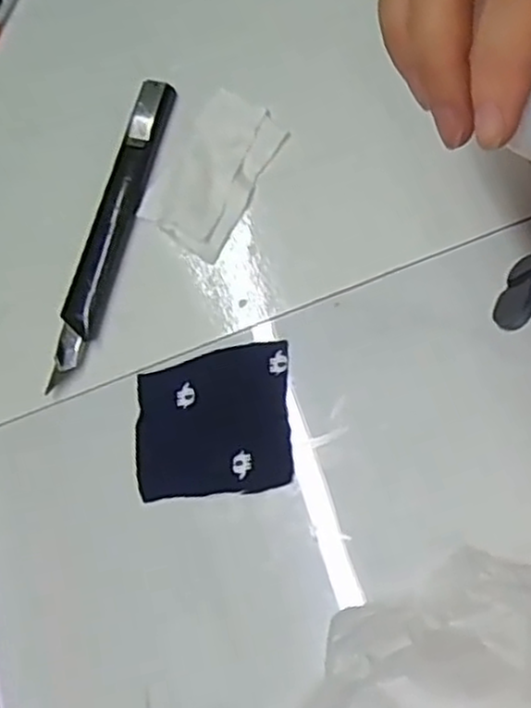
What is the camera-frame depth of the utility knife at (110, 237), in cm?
31.9
